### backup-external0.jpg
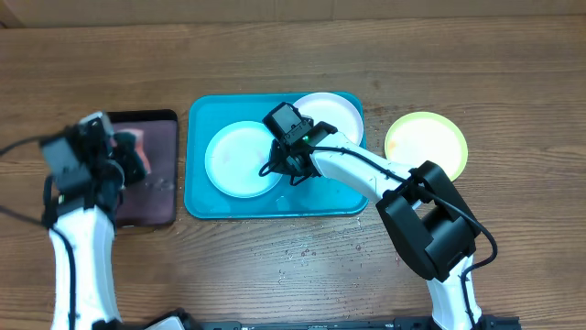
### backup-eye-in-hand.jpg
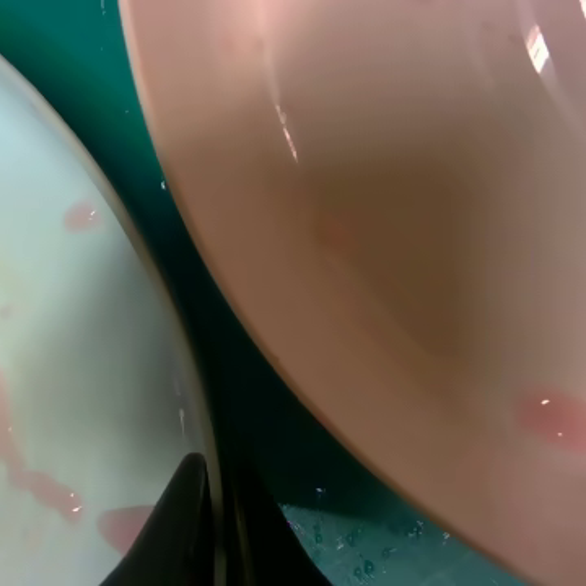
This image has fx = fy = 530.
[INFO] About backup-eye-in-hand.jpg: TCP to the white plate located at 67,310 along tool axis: 1.8 centimetres.
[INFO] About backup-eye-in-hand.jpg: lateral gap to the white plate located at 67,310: 2.8 centimetres left.
